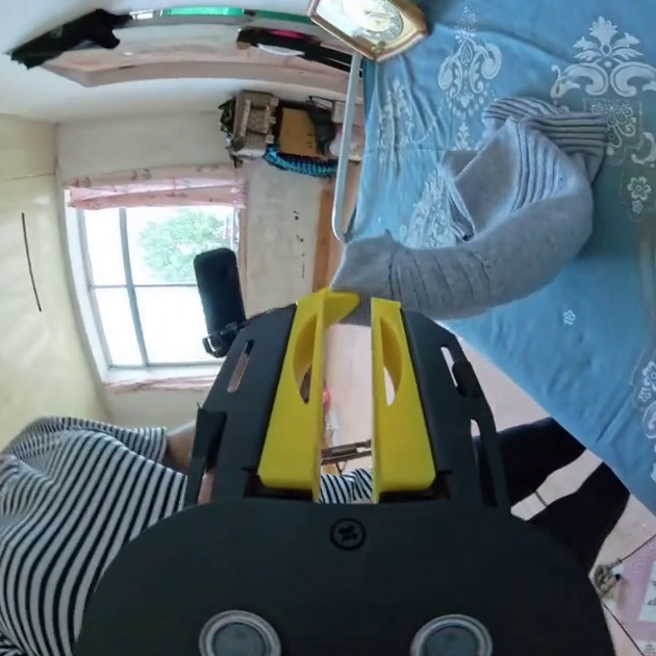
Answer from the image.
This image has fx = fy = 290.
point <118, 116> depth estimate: 2.43 metres.
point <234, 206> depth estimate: 3.38 metres.
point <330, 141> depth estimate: 2.48 metres.
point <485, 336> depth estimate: 0.66 metres.
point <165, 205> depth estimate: 3.16 metres.
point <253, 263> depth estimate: 3.86 metres.
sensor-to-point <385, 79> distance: 0.99 metres.
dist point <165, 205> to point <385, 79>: 3.20 metres.
